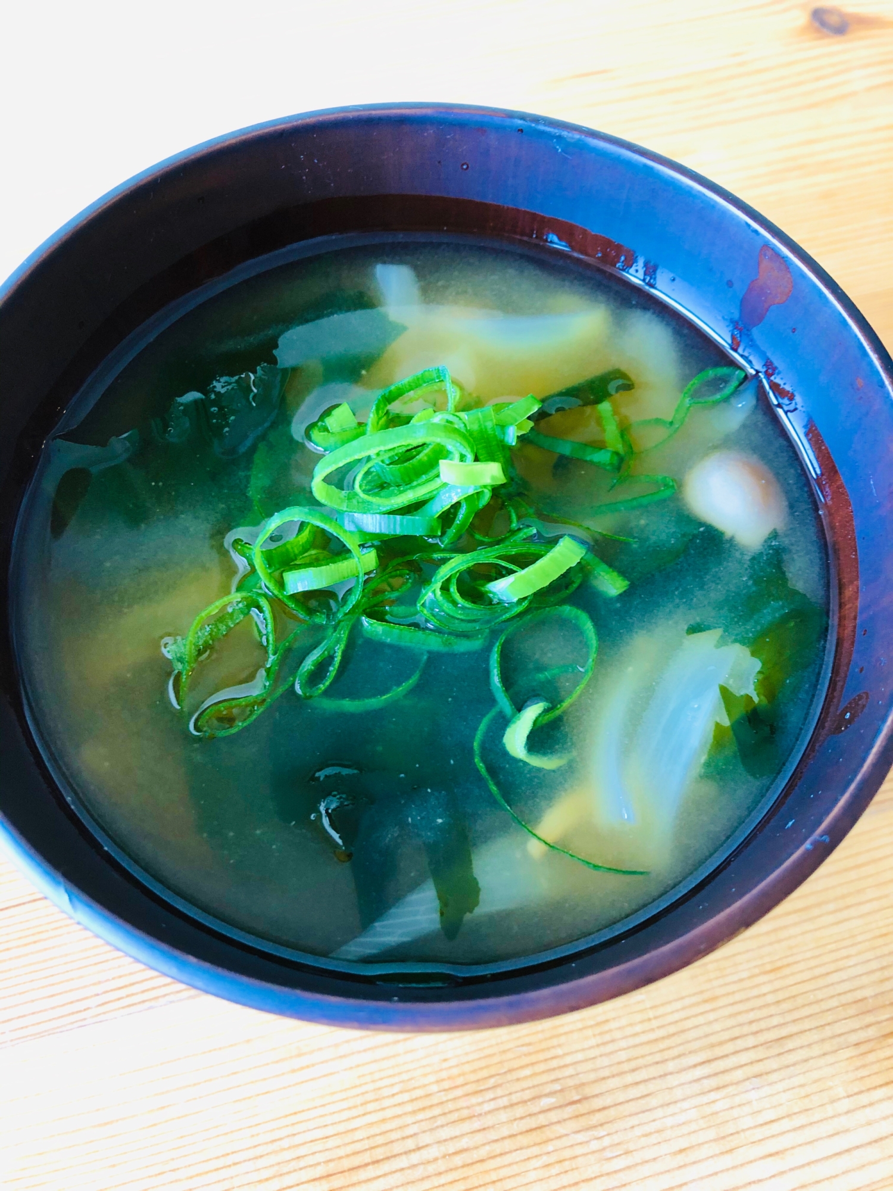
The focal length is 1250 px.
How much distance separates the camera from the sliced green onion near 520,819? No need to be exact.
15cm

